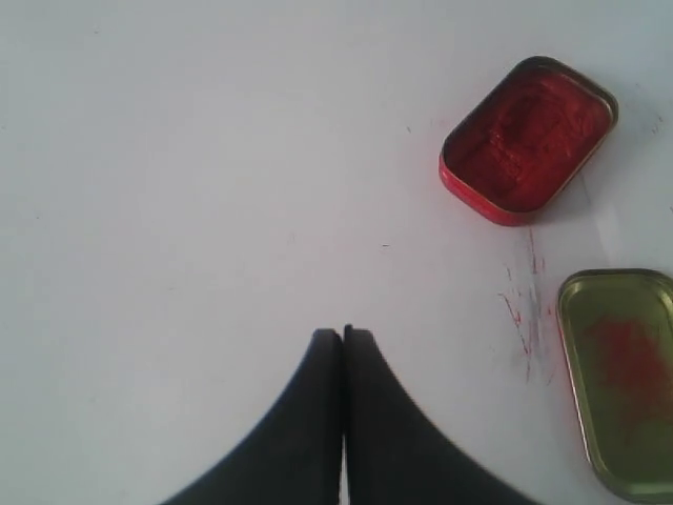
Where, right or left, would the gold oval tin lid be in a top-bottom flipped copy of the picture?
right

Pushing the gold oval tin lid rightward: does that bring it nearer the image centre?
no

